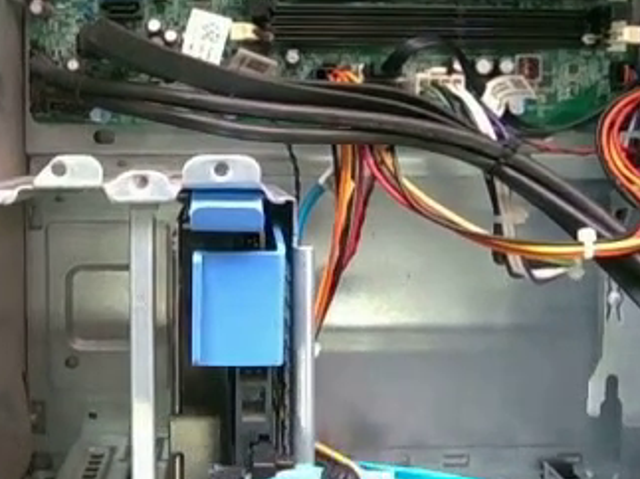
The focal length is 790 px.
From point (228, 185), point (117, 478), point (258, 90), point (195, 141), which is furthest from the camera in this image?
point (195, 141)

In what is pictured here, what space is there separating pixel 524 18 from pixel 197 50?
0.474 ft

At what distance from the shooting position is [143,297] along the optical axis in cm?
17.9

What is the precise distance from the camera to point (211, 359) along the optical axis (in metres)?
0.18

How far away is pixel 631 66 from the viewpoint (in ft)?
1.06

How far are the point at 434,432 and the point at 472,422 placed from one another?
1.7 cm

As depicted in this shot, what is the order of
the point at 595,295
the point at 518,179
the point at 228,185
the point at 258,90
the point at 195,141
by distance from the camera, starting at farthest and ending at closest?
the point at 595,295
the point at 195,141
the point at 518,179
the point at 258,90
the point at 228,185

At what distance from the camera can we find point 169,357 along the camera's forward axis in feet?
0.60

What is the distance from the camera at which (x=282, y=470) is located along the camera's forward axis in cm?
18.0

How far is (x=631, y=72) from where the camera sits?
32.3 cm

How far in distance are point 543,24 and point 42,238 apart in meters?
0.22

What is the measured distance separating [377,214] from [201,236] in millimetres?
173

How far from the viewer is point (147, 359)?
0.592 ft

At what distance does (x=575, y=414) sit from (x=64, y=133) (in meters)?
0.25

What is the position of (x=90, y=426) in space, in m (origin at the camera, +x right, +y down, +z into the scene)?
(-0.098, 0.079, 0.330)

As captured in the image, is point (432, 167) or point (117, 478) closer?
point (117, 478)

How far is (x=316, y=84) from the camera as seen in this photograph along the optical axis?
0.815 ft

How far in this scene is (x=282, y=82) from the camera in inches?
9.57

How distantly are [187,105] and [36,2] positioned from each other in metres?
0.10

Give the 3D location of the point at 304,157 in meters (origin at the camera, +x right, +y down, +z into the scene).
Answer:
(-0.007, -0.034, 0.319)

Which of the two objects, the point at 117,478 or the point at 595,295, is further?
the point at 595,295

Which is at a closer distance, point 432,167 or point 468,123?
point 468,123

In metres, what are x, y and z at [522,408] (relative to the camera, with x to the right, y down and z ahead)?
(0.088, 0.074, 0.360)
